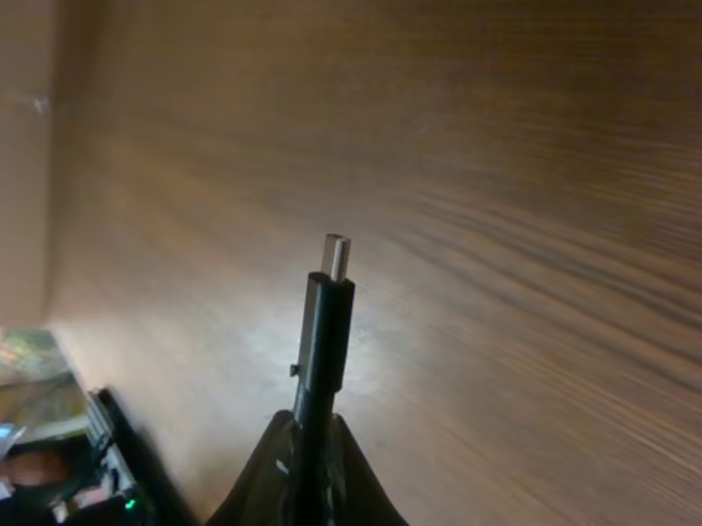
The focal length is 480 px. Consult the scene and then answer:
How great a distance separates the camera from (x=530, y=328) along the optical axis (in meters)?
0.200

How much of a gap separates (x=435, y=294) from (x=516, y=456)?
78 millimetres

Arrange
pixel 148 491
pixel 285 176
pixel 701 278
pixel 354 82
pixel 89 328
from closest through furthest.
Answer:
pixel 701 278, pixel 354 82, pixel 285 176, pixel 148 491, pixel 89 328

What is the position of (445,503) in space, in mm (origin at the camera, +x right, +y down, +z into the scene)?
(45, 116, 231)

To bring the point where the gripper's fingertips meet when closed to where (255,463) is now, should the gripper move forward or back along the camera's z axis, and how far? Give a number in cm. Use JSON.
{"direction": "back", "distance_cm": 2.6}

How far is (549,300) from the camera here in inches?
7.65

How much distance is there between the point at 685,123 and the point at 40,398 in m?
2.954

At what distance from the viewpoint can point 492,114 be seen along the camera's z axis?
0.209 m

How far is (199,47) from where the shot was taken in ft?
1.281

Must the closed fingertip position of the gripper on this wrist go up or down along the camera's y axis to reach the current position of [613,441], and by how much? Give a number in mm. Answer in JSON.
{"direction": "down", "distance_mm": 31}

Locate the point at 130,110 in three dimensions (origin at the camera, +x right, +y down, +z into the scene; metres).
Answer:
(-0.244, -0.169, 0.506)

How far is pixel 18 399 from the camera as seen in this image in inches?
92.39

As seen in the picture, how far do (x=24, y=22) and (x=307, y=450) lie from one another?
88.5 cm

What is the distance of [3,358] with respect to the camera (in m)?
2.432

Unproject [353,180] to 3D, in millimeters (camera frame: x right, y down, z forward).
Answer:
(1, -47, 269)

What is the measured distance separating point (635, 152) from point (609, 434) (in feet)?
0.335

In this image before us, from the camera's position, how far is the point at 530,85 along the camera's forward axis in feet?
0.646

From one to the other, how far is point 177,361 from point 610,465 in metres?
0.364

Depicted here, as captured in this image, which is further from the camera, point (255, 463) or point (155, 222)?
point (155, 222)

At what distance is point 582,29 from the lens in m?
0.182

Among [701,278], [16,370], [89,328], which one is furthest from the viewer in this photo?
[16,370]

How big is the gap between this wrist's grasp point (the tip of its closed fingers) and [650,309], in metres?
0.134

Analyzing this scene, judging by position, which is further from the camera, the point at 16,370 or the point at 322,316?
the point at 16,370

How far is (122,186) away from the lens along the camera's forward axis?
1.745ft

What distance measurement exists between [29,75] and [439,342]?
2.674 ft

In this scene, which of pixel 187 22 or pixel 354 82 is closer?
pixel 354 82

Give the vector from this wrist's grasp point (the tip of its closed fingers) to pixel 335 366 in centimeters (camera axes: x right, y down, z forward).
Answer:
(0.5, -1.7, -1.3)
